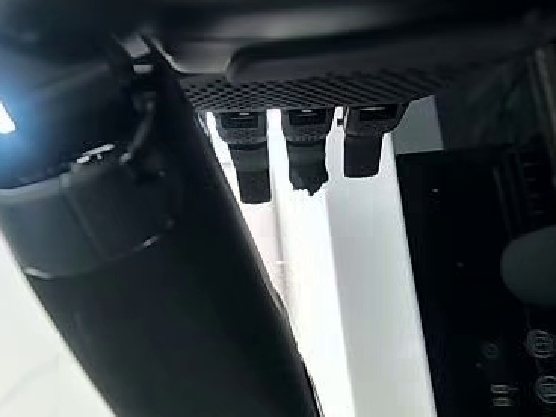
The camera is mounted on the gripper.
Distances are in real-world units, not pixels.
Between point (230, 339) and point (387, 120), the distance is 7.7 centimeters.
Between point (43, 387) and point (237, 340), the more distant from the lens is point (43, 387).
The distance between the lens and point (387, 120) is 12.2 centimeters.
